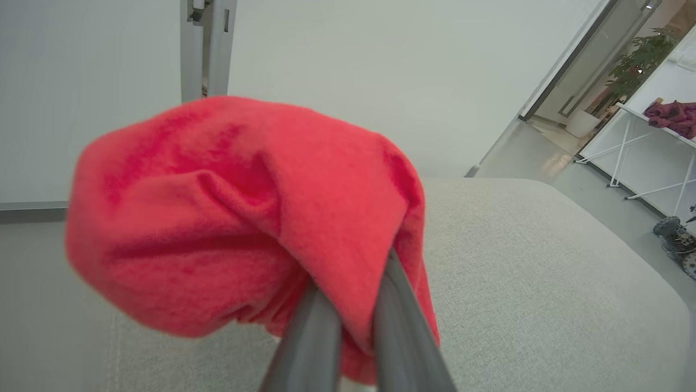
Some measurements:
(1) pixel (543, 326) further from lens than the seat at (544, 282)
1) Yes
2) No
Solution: 2) No
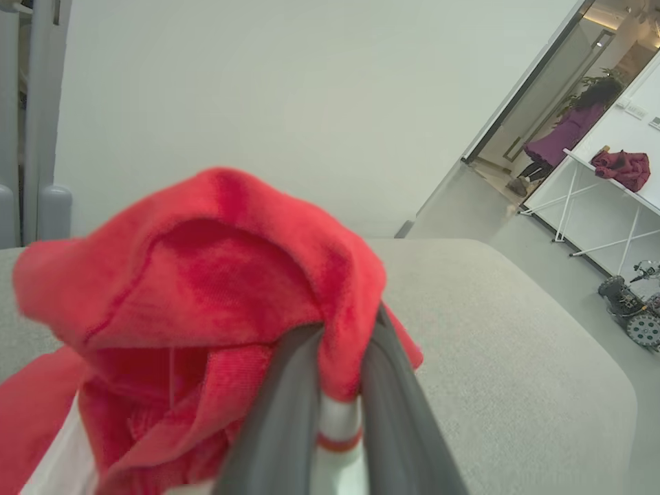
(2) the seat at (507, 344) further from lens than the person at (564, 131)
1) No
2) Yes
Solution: 1) No
